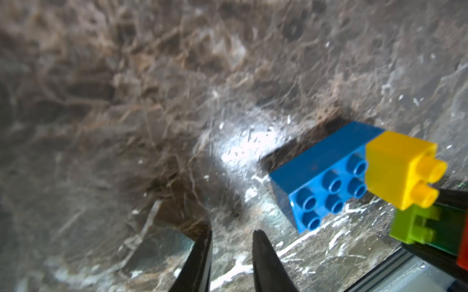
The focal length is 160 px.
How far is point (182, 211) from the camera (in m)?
0.085
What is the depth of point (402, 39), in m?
0.094
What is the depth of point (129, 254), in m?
0.083
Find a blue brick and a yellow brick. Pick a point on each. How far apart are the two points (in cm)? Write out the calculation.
Blue brick: at (320, 178), depth: about 8.3 cm
Yellow brick: at (403, 164), depth: about 7.1 cm
Gap across the image: about 3.1 cm
Depth gap = 8.3 - 7.1 = 1.2 cm
Straight-line distance = sqrt(gap across the image^2 + depth gap^2) = sqrt(3.1^2 + 1.2^2) = 3.3 cm
